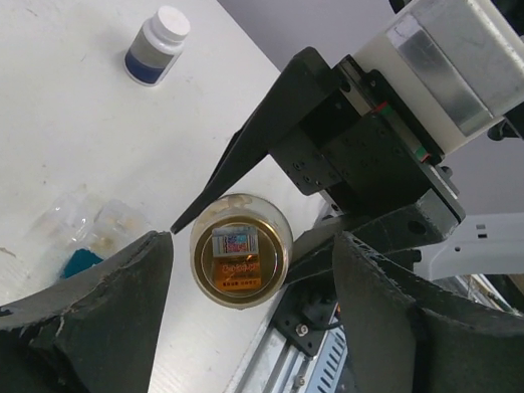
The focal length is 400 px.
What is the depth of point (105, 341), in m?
0.085
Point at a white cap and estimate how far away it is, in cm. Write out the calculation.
Location: (168, 25)
Edges: (155, 14), (186, 36)
Apparent span = √((186 − 155)² + (36 − 14)²) = 38 px
Physical span ≈ 3.8 cm
Depth = focal length × physical span / apparent span = 400 × 3.8 / 38 = 40.0 cm
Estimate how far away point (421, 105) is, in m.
0.162
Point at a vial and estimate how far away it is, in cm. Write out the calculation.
Location: (155, 50)
Edges: (134, 80), (180, 11)
Apparent span = √((180 − 134)² + (80 − 11)²) = 83 px
Physical span ≈ 9.4 cm
Depth = focal length × physical span / apparent span = 400 × 9.4 / 83 = 45.3 cm
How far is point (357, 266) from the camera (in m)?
0.112
